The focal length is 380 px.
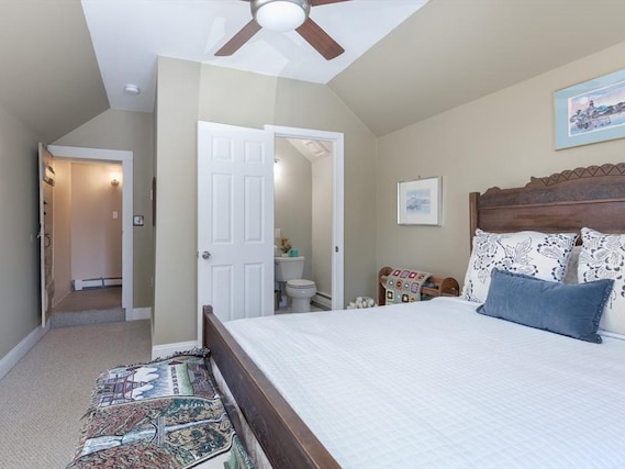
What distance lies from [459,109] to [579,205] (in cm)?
139

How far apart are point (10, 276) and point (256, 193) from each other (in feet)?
7.13

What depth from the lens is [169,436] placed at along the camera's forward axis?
1224 mm

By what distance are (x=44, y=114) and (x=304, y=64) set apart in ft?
8.22

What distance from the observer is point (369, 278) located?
427 centimetres

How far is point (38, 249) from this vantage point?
3.97 meters

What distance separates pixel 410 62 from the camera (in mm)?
3074

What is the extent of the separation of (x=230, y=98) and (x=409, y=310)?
255 centimetres

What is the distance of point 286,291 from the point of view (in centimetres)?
493

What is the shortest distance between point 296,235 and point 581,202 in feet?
12.5

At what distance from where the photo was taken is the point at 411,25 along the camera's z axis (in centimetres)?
275

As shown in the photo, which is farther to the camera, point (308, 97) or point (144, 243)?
point (144, 243)

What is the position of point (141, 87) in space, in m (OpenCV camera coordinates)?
(-1.77, -1.52, 3.88)

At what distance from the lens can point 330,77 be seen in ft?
12.5

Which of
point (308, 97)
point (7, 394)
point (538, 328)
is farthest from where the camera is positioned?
point (308, 97)

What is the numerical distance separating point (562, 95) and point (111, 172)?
667 centimetres

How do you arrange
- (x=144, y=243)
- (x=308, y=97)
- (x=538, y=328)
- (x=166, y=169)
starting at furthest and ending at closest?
1. (x=144, y=243)
2. (x=308, y=97)
3. (x=166, y=169)
4. (x=538, y=328)

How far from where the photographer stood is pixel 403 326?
1.88 metres

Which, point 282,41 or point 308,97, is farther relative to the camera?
point 308,97

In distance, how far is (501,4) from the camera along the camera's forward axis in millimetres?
2273

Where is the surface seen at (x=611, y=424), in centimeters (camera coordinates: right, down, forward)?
(76, 49, 97)

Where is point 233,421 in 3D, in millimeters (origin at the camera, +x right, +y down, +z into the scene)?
(-288, 680, 1373)
